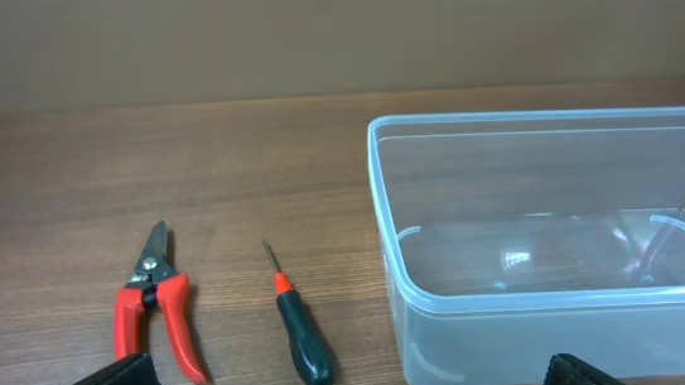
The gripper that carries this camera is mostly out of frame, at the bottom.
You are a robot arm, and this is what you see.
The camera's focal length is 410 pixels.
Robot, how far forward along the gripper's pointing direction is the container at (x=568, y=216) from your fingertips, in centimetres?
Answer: 27.3
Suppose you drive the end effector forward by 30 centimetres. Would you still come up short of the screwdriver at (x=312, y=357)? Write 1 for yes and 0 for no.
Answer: 0
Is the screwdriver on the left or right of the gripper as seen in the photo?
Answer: left
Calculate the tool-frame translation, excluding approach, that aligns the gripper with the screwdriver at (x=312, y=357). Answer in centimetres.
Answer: left by 2.5, then down by 10.7
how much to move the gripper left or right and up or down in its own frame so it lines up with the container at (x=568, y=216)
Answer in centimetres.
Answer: right by 19.8, then down by 8.4
